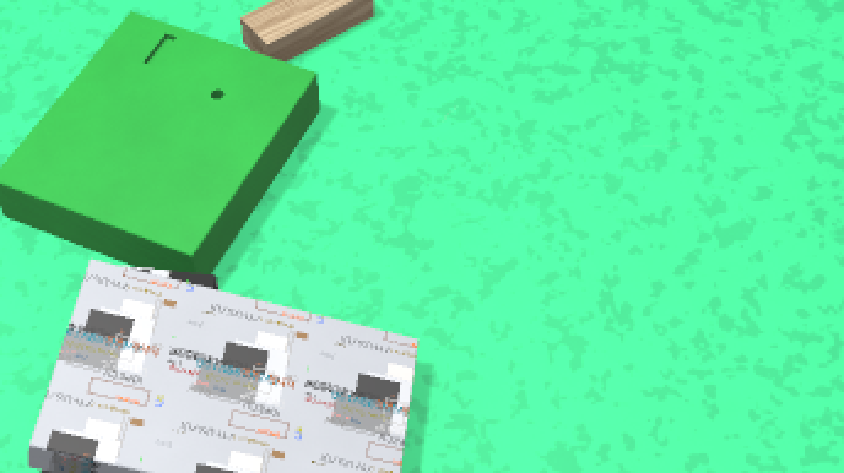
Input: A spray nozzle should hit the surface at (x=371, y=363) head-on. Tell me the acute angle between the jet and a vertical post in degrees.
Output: 14 degrees
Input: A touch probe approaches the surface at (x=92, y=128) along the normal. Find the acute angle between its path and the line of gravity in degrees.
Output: 0 degrees
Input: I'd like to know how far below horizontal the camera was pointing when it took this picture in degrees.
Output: 53 degrees
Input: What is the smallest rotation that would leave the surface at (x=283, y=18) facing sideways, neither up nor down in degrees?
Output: 89 degrees
